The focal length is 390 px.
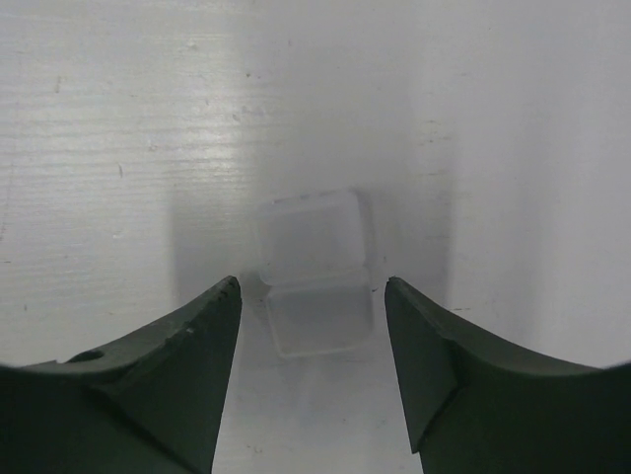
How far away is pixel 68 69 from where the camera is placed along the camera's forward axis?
0.13m

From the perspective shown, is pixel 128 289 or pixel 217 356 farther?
pixel 128 289

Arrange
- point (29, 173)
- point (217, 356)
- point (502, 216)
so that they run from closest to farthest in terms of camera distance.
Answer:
1. point (217, 356)
2. point (29, 173)
3. point (502, 216)

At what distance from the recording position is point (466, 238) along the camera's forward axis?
0.541 feet

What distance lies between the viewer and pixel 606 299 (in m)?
0.18

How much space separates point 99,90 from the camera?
137mm

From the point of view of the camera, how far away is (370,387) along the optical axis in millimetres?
172

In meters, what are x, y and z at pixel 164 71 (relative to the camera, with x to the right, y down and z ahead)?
(-0.055, -0.061, 0.138)

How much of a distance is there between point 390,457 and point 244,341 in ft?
0.30

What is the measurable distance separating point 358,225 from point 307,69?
0.208ft

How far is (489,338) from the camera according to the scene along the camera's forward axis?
0.09 m

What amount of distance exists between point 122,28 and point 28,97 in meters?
0.04

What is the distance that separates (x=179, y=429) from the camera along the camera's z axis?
0.282 feet

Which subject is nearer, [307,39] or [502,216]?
[307,39]

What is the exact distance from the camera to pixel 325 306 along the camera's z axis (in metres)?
0.16

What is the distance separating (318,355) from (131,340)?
9.5cm

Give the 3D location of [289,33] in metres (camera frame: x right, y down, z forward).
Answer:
(-0.010, -0.076, 0.141)
